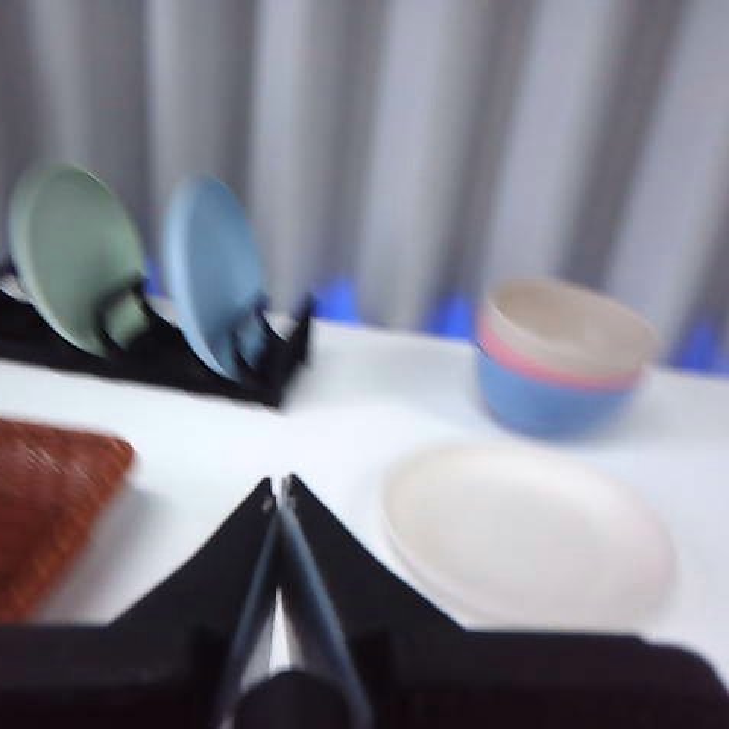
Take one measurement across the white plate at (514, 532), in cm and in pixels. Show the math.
Physical size ≈ 19.0 cm
Edges: (389, 530), (670, 542)
Apparent size = √((670 - 389)² + (542 - 530)²) = 281 px
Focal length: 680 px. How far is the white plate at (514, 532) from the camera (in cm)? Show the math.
Distance = focal length × physical size / apparent size = 680 × 19.0 / 281 = 46.0 cm
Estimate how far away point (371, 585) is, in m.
0.089
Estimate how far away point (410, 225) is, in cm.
76.8
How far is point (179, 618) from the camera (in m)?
0.080
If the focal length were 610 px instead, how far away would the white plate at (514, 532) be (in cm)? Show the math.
Distance = focal length × physical size / apparent size = 610 × 19.0 / 281 = 41.2 cm
